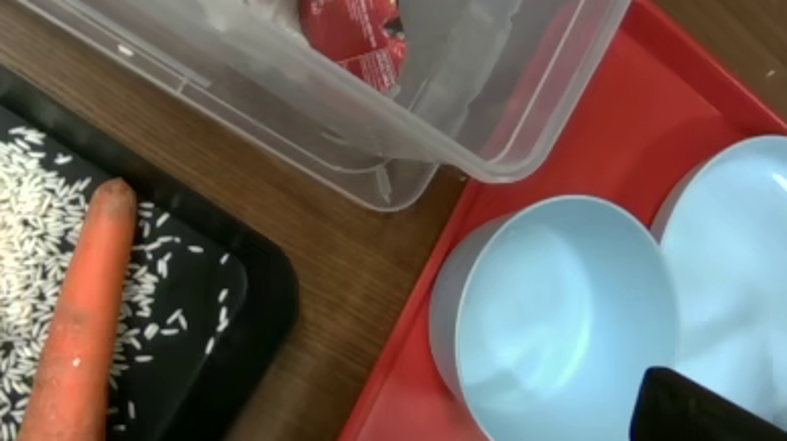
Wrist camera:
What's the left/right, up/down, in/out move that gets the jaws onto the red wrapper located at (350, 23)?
1.3 cm right, 1.1 cm up and 17.9 cm forward
